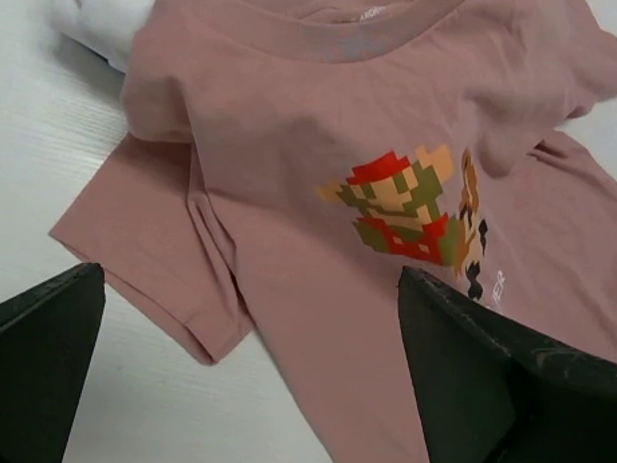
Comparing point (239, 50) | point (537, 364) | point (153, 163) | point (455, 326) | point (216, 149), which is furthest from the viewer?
point (153, 163)

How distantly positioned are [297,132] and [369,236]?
11.3 centimetres

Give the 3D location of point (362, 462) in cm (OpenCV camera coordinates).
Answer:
(4.4, 19.1, 44.6)

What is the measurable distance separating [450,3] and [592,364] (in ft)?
0.914

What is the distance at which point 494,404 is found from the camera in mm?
88

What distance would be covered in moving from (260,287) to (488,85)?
0.218m

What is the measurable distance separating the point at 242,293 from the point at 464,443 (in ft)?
1.032

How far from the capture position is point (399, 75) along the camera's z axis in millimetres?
314

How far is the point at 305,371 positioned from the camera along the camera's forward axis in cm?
42.7

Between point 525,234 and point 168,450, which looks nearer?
point 168,450

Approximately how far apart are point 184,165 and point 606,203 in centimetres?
41.7

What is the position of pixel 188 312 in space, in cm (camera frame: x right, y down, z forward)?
(-9.1, 6.1, 39.4)

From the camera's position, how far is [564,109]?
17.71 inches

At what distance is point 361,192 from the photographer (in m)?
0.335

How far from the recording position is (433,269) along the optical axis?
1.241 ft

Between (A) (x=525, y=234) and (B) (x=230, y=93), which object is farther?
(A) (x=525, y=234)

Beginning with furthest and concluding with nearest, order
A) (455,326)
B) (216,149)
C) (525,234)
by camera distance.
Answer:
1. (525,234)
2. (216,149)
3. (455,326)

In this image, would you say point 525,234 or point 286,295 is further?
point 525,234

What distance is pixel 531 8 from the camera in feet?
1.136

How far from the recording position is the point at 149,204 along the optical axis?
15.13 inches

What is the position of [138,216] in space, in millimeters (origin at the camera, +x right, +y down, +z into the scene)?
(-126, -11, 381)

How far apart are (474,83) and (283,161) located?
0.132m

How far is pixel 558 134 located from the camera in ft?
1.692
